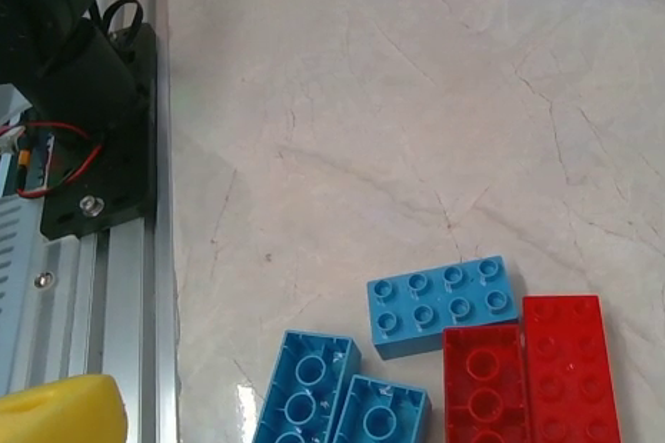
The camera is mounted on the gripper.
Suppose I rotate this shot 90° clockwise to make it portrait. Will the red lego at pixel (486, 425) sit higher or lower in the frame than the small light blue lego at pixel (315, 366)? lower
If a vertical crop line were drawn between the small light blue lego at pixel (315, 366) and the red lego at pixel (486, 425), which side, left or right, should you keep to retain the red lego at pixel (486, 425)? right
